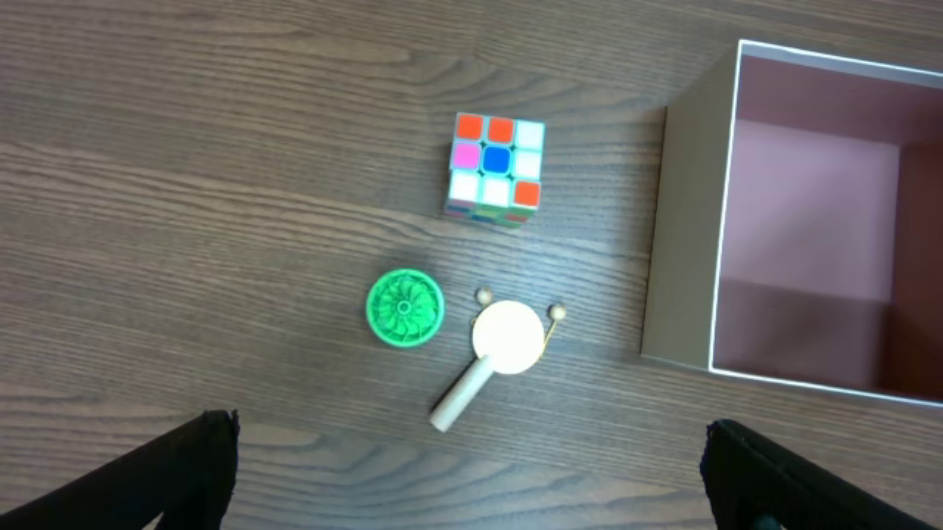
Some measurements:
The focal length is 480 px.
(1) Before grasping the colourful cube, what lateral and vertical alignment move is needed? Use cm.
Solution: right by 1.4 centimetres; up by 0.1 centimetres
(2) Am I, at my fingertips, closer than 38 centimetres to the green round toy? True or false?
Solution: true
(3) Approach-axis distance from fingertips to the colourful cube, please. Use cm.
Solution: approximately 22.1 centimetres
